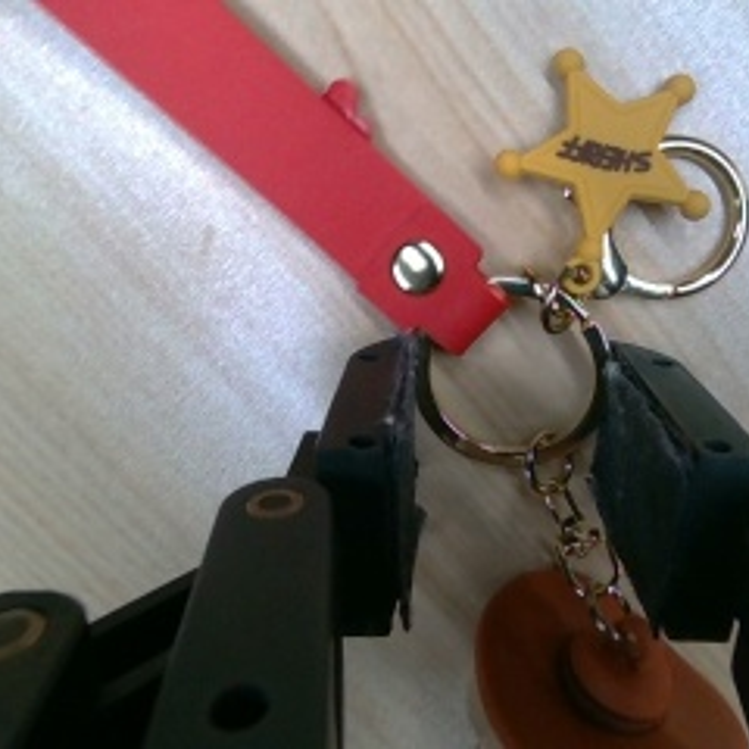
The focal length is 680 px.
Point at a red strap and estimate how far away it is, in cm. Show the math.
Location: (285, 132)
Edges: (250, 180), (334, 87)
Span in pixels = √((334 − 250)² + (180 − 87)²) = 125 px
Physical span ≈ 1.8 cm
Depth = focal length × physical span / span in pixels = 680 × 1.8 / 125 = 9.8 cm
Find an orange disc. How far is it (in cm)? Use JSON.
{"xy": [575, 694], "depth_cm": 8.1}
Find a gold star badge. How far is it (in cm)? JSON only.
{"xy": [600, 157], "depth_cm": 9.6}
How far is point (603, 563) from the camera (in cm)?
9.9
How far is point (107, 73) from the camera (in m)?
0.10
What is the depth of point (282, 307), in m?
0.10
